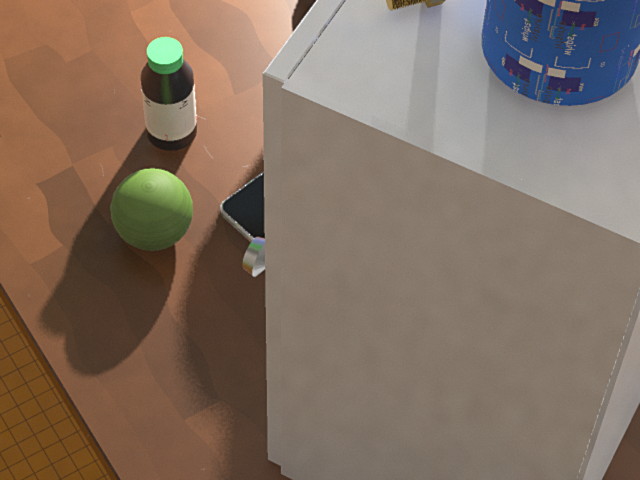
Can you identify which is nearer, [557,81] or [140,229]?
[557,81]

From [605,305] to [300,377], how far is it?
12.10 inches

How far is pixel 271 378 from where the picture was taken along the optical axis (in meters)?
1.199

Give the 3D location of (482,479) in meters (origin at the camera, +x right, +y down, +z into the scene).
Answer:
(0.112, 0.165, 1.144)

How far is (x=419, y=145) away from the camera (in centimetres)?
89.3

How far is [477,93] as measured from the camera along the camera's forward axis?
915 millimetres

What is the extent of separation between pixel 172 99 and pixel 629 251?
0.640m

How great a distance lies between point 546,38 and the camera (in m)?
0.864

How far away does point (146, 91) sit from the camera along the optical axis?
56.20 inches

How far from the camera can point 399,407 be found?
3.692ft

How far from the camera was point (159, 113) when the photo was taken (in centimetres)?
144.2

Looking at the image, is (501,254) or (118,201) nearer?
(501,254)

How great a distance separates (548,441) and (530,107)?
0.829ft

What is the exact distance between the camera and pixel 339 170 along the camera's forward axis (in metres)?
0.947

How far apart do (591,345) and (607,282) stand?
65mm

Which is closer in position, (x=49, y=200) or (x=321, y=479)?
(x=321, y=479)

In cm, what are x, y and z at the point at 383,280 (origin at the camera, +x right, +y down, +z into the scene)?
(3.9, 2.5, 101.3)
